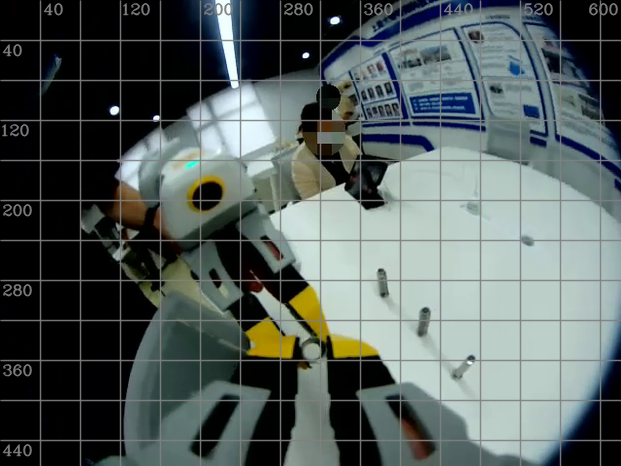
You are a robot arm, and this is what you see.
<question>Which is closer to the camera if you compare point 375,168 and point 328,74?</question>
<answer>point 375,168</answer>
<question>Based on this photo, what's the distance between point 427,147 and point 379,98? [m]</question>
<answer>1.10 m</answer>
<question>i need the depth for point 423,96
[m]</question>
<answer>1.76 m</answer>
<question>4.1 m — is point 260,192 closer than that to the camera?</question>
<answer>yes</answer>
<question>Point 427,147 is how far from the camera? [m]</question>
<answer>2.24 m</answer>
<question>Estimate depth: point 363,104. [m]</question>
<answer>2.94 m</answer>
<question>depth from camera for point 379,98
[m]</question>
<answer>2.49 m</answer>
